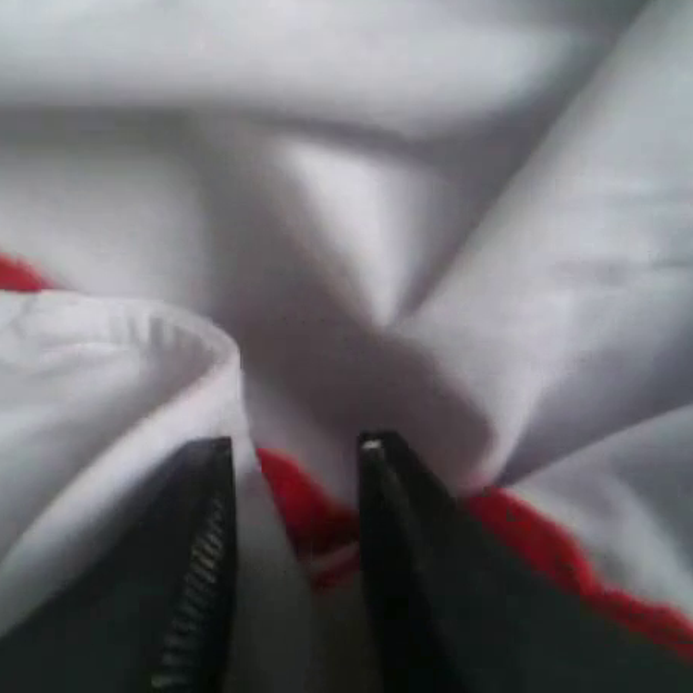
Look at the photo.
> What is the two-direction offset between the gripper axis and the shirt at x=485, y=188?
right by 3.5 cm and up by 4.2 cm
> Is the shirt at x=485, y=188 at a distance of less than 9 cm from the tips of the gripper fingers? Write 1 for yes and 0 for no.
1
